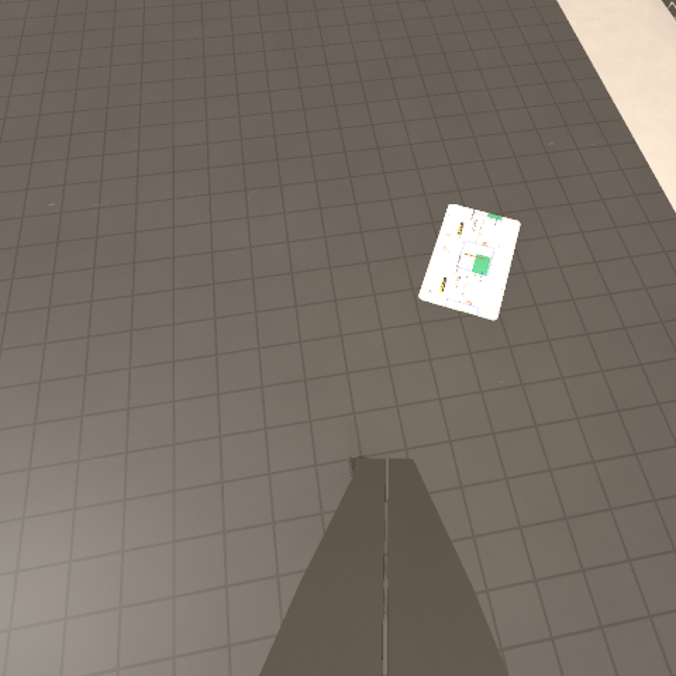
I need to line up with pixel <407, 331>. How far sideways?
12 millimeters to the right
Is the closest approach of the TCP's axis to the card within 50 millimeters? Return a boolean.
False
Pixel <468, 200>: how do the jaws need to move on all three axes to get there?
59 millimeters to the right / 105 millimeters up / 235 millimeters forward
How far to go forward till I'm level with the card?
Around 201 millimeters
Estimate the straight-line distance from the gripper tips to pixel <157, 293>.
Around 239 millimeters
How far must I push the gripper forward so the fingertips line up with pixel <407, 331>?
Around 169 millimeters
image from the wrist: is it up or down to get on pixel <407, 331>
Up
